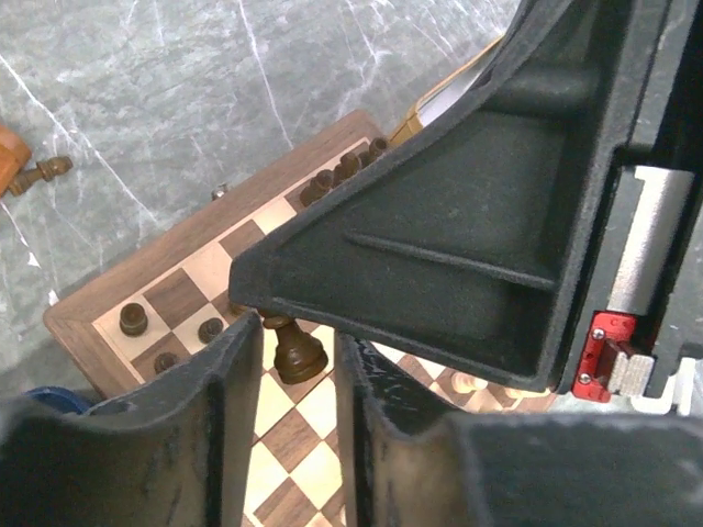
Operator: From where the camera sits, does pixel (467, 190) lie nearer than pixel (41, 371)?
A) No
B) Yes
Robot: B) Yes
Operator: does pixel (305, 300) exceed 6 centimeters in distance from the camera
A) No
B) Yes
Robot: B) Yes
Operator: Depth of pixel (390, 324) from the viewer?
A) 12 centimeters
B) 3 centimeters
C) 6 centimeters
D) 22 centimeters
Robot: A) 12 centimeters
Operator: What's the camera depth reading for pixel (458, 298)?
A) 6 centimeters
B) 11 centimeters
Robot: B) 11 centimeters
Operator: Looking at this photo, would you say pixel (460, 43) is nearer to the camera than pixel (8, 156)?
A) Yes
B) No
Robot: B) No
